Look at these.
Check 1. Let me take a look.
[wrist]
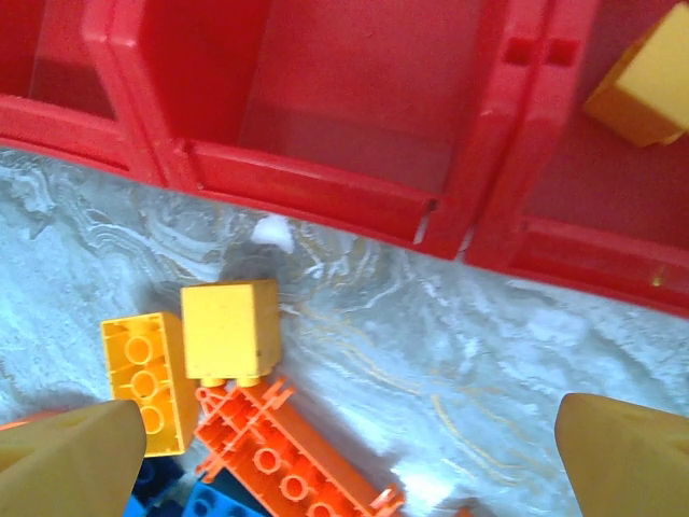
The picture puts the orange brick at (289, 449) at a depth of 18 cm.
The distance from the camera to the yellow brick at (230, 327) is 17 cm.
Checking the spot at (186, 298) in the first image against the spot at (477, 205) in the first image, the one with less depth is the spot at (477, 205) in the first image.
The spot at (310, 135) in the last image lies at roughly 19 cm from the camera.
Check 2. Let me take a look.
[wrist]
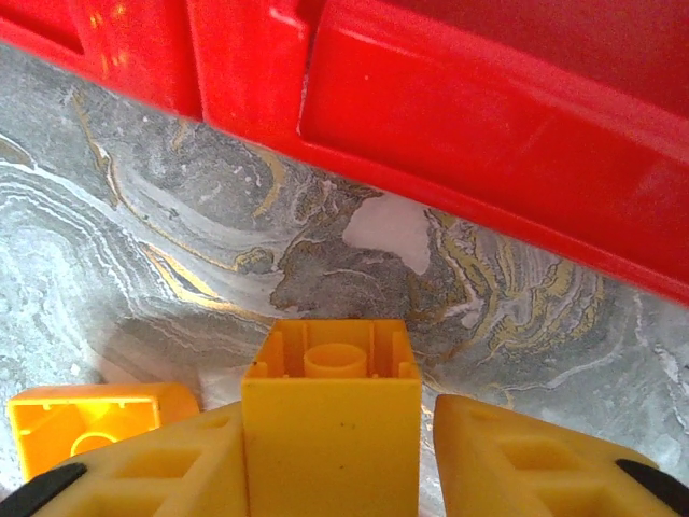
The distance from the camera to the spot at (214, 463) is 6 cm.
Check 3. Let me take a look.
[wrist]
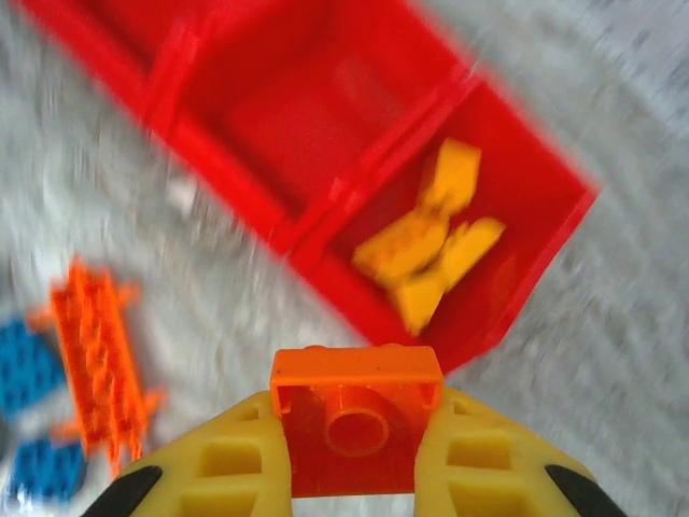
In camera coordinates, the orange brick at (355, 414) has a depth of 8 cm.
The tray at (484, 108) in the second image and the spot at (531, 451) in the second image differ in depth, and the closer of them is the tray at (484, 108) in the second image.
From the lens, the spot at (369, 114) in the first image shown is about 19 cm away.
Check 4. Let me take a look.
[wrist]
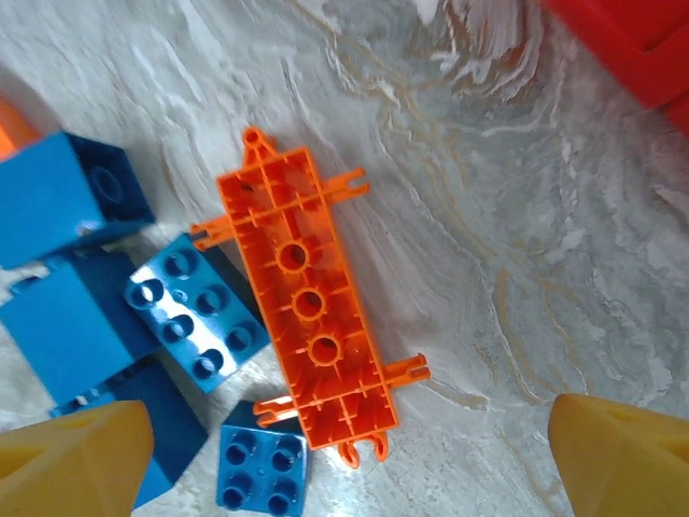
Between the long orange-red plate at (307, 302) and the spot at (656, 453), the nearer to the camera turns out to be the spot at (656, 453).
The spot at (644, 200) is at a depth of 15 cm.
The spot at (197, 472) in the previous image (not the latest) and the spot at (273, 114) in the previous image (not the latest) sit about 29 cm from each other.
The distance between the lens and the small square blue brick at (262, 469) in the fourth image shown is 15 cm.
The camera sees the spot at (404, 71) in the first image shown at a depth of 19 cm.
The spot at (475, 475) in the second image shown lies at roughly 7 cm from the camera.
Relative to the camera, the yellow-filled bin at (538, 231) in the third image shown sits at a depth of 29 cm.
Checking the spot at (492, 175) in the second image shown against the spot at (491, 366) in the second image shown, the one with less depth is the spot at (492, 175) in the second image shown.
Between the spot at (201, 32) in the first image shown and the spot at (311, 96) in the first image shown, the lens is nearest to the spot at (201, 32) in the first image shown.
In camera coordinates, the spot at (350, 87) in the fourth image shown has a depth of 15 cm.
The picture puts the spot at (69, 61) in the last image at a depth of 16 cm.
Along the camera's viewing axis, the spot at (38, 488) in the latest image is 6 cm out.
